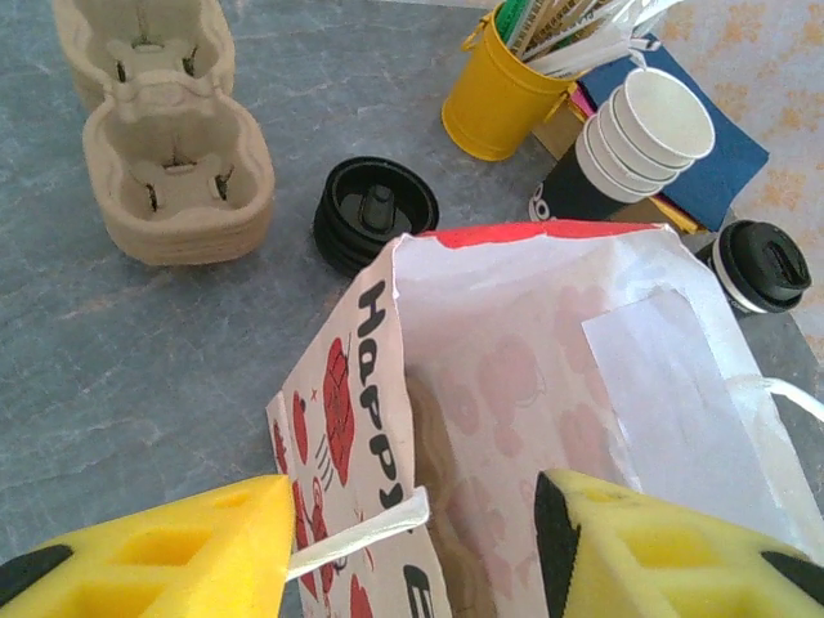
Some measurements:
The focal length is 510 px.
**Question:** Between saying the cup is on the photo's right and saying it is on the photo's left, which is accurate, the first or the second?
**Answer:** The first

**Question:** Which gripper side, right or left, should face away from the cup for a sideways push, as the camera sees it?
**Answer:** Left

